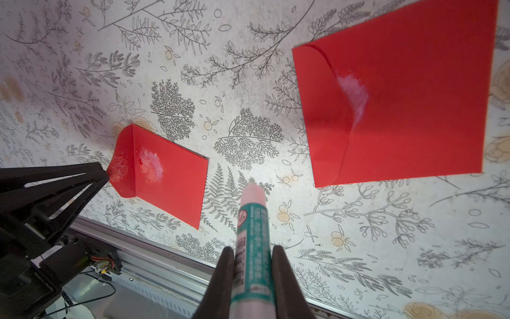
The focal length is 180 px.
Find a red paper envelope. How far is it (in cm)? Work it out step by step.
Position in the image: (154, 171)
Opposite edges: (114, 154), (203, 193)
Apparent size = √((203 - 114)² + (193 - 154)²) = 97 px
True size ≈ 12.0 cm
Distance = focal length × true size / apparent size = 180 × 12.0 / 97 = 22.3 cm
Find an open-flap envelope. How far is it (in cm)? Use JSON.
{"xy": [394, 79], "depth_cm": 11.8}
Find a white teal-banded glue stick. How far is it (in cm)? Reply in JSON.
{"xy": [252, 301], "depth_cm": 6.4}
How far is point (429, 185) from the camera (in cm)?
13.2
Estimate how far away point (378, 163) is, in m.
0.138
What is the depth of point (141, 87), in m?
0.186
